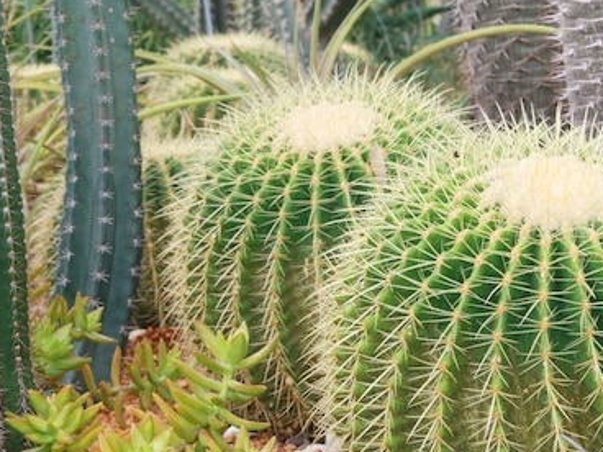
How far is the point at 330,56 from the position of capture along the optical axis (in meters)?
3.21

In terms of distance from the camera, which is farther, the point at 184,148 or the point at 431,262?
the point at 184,148

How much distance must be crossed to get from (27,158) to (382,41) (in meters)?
2.13

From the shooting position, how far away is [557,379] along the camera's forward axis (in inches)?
63.7

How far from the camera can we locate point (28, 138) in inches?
146

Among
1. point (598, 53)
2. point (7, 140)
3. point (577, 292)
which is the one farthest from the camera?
point (598, 53)

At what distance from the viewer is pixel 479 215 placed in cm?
169

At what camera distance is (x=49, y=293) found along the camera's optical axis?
288 cm

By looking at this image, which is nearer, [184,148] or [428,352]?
[428,352]

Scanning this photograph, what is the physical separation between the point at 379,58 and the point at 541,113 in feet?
7.14

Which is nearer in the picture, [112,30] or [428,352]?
[428,352]

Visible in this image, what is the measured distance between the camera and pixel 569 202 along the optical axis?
167 cm

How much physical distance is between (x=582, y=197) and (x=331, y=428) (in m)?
0.57

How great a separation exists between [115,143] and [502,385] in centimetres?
129

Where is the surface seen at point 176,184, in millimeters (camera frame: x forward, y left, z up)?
(3088, 332, 111)

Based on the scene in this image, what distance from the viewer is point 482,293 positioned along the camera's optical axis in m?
1.63

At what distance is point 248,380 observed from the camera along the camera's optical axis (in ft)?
7.77

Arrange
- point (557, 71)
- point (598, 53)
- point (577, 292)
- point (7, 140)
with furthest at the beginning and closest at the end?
point (557, 71) → point (598, 53) → point (7, 140) → point (577, 292)

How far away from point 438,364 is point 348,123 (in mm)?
773

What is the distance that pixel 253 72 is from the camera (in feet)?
11.2

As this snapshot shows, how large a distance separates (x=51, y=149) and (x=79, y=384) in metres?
0.80

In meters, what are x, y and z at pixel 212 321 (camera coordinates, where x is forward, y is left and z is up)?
(2.42, 0.19, -0.20)

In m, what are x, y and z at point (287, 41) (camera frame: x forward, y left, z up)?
(4.03, 0.05, 0.64)
